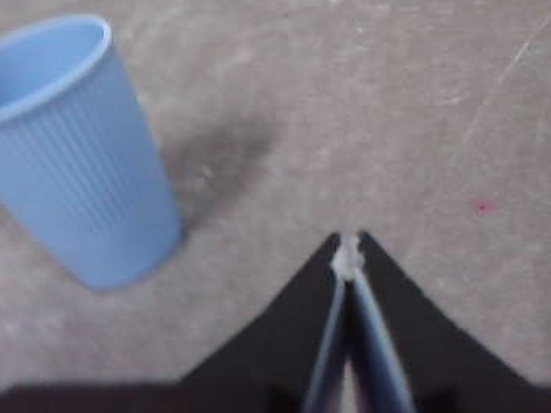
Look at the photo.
From the jaws, how far left or right is the cup?
Options: 0.110 meters to the right | 0.110 meters to the left
0.110 meters to the left

